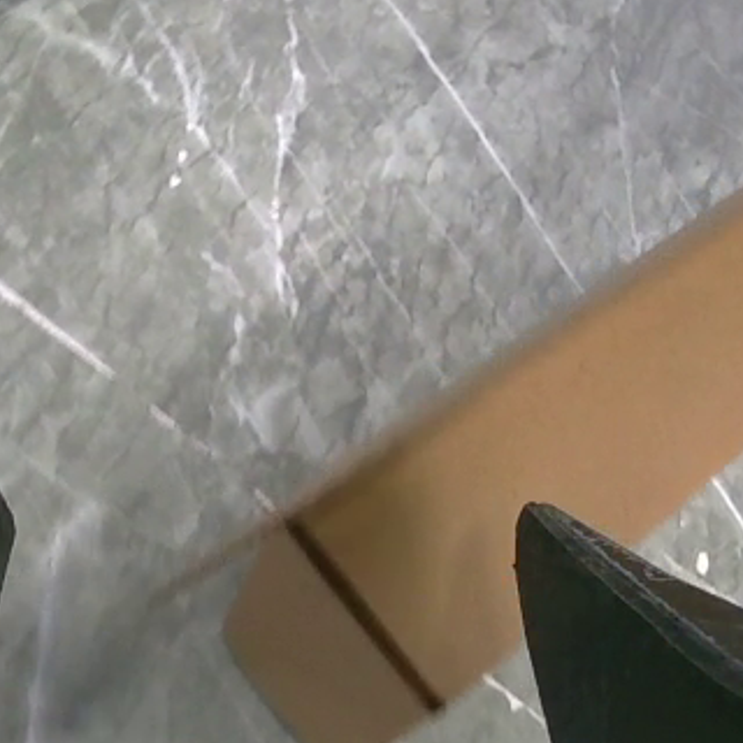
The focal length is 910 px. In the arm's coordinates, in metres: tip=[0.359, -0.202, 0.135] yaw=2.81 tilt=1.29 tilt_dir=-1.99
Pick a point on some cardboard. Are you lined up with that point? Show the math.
Cardboard: pixel (377, 607)
Where the gripper would land if lowered vertically: (159, 635)
Gap right in the picture ≈ 0.029 m
Gap up in the picture ≈ -0.008 m (measured parallel to the ground, though from here the point appears above the landing spot)
Picture right, in the arm's axes = (cos(yaw), sin(yaw)) = (cos(2.81), sin(2.81)) = (-0.946, 0.326)
Picture up, in the arm's axes = (-sin(yaw), cos(yaw)) = (-0.326, -0.946)
Move = gap right * picture right + gap up * picture up = 0.029 * (-0.946, 0.326) + (-0.008) * (-0.326, -0.946) = (-0.025, 0.017) m
New position = tip + move = (0.359, -0.202) + (-0.025, 0.017) = (0.334, -0.185) m
Length of the move = sqrt((-0.025)^2 + 0.017^2) = 0.030 m
Lined up (within 0.02 m)? 0.030 >= 0.02, so no
